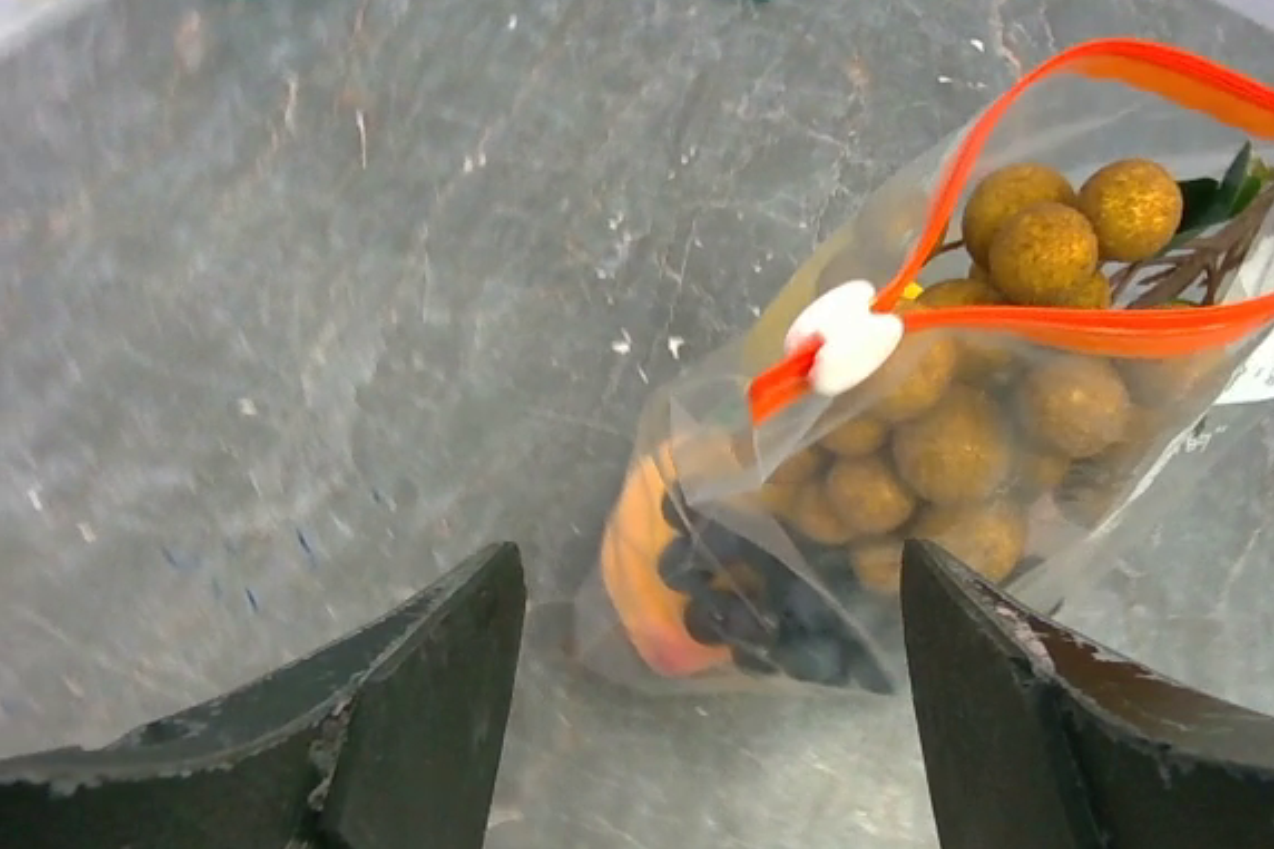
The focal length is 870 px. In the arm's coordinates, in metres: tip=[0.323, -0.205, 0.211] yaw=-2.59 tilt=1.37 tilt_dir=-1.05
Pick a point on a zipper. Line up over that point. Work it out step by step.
Zipper: at (1110, 328)
Going straight down, the gripper lands at: (635, 748)
Error right in the picture ~ 0.066 m
Error up in the picture ~ 0.035 m
Picture right, in the arm's axes = (cos(yaw), sin(yaw)) = (cos(-2.59), sin(-2.59)) = (-0.852, -0.524)
Picture up, in the arm's axes = (-sin(yaw), cos(yaw)) = (0.524, -0.852)
Move = error right * picture right + error up * picture up = 0.066 * (-0.852, -0.524) + 0.035 * (0.524, -0.852) = (-0.038, -0.064) m
New position = tip + move = (0.323, -0.205) + (-0.038, -0.064) = (0.285, -0.269) m
Length of the move = sqrt((-0.038)**2 + (-0.064)**2) = 0.074 m
Already lined up (within 0.02 m)? 0.074 >= 0.02, so no
